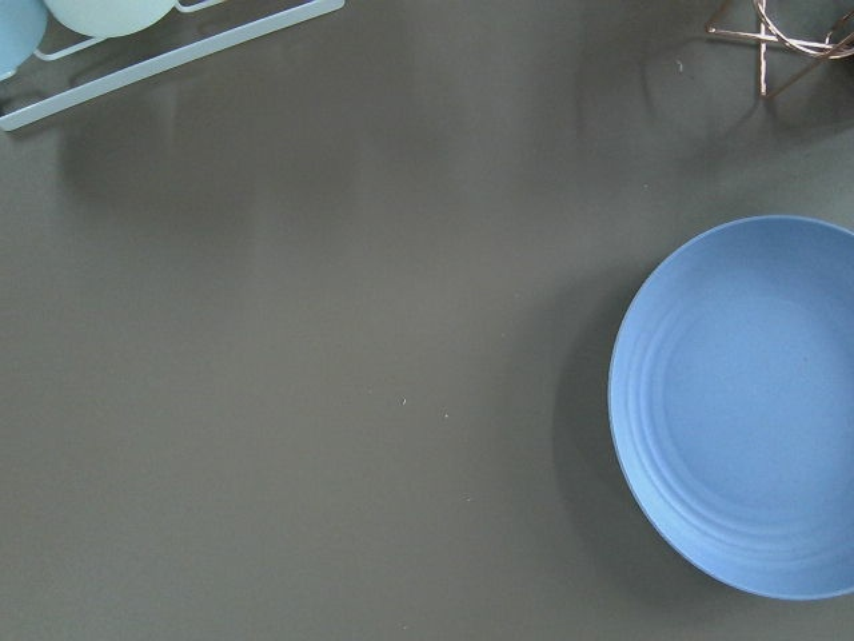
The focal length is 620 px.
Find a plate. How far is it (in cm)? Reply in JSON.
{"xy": [730, 386], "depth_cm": 39.4}
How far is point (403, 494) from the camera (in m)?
0.372
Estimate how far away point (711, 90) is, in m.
0.415
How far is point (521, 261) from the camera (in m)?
0.393
